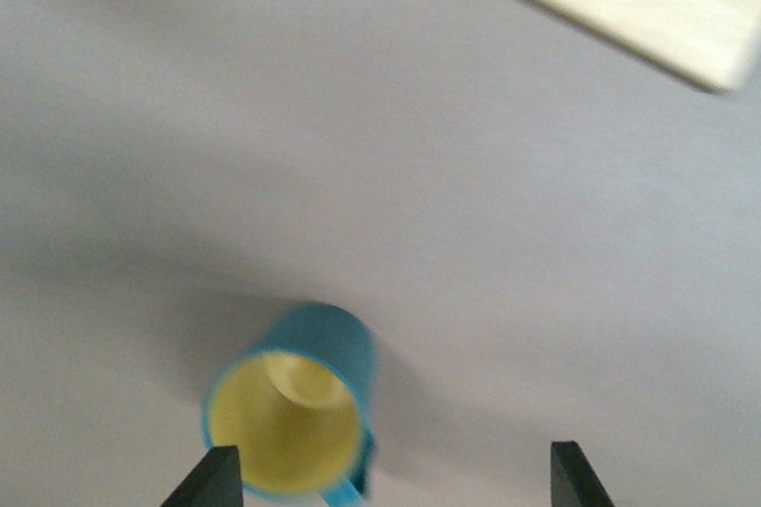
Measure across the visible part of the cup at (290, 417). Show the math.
Actual size ≈ 11.6 cm
Edge pixels: (277, 501), (308, 303)
Size in pixels = √((308 − 277)² + (501 − 303)²) = 200 px
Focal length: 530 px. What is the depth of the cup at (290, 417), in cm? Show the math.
Depth = focal length × actual size / size in pixels = 530 × 11.6 / 200 = 30.7 cm
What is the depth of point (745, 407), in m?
0.367
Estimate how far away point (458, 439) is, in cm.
36.7
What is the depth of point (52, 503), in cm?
36.8
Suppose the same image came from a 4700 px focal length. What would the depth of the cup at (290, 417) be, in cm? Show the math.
Depth = focal length × actual size / size in pixels = 4700 × 11.6 / 200 = 272.6 cm
